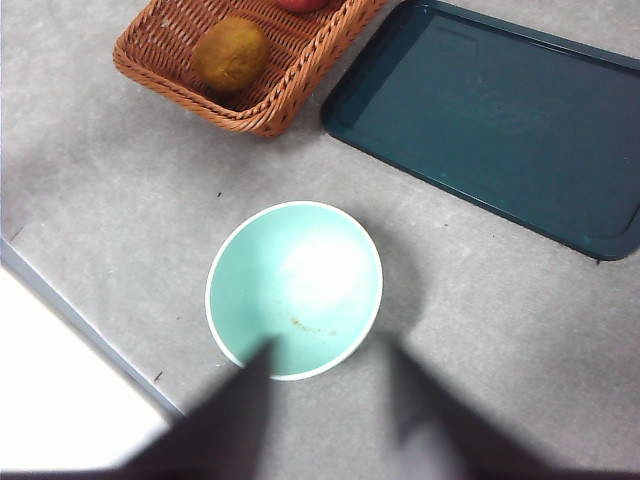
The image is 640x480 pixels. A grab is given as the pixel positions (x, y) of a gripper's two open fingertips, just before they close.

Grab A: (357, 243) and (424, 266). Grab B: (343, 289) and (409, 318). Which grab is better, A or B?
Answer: B

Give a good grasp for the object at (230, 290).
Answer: [[208, 267], [282, 290]]

